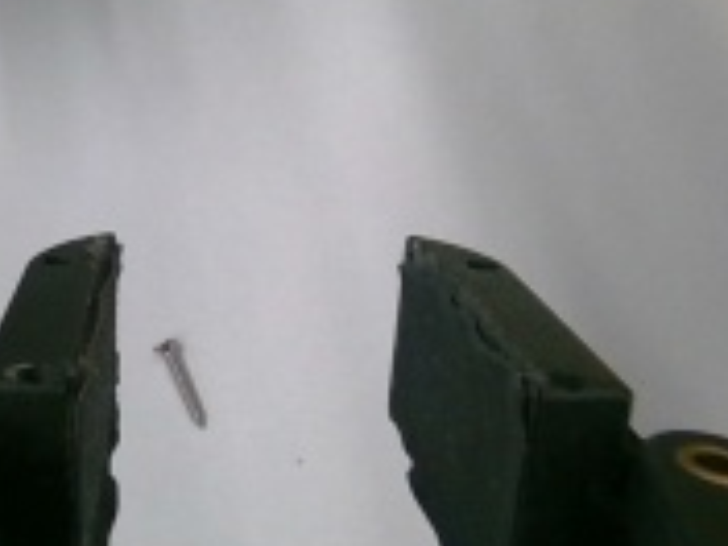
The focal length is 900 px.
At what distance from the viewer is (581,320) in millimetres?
242

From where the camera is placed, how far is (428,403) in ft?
0.315

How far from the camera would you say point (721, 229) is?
0.821 ft

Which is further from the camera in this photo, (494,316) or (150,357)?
(150,357)

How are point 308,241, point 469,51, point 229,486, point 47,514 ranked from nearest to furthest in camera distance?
point 47,514, point 229,486, point 308,241, point 469,51

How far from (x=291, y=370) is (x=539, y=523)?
164 mm

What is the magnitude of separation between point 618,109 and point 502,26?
1.62 inches

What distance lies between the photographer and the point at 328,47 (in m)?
0.276

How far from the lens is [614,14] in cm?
27.5

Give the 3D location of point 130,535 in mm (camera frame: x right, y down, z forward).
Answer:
(-59, 67, 224)

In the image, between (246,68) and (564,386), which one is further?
(246,68)

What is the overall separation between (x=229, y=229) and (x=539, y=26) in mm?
108

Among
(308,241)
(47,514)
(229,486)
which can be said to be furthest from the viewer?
(308,241)

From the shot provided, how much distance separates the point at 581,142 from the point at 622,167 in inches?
0.49

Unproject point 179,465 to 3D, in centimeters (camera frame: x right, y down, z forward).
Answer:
(-4.8, 5.0, 23.0)

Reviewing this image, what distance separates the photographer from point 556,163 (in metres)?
0.259

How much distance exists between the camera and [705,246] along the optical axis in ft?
0.815

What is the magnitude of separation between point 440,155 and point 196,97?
2.96 inches

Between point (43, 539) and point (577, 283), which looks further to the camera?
point (577, 283)

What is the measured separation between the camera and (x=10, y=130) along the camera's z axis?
26.8 cm

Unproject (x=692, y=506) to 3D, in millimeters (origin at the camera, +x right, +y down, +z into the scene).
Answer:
(22, 16, 70)

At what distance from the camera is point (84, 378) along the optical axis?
2.93 inches

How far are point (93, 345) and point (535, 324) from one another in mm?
40
